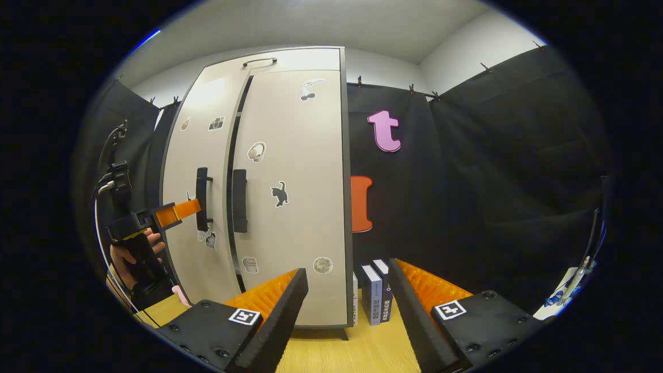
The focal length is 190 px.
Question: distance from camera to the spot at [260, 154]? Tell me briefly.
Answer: Looks like 39 cm.

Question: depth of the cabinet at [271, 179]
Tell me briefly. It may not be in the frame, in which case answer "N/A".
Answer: Around 39 cm.

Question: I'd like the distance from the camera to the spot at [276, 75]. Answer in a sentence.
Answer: It's about 42 cm away.

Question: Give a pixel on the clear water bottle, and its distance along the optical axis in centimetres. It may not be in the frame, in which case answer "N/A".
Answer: N/A

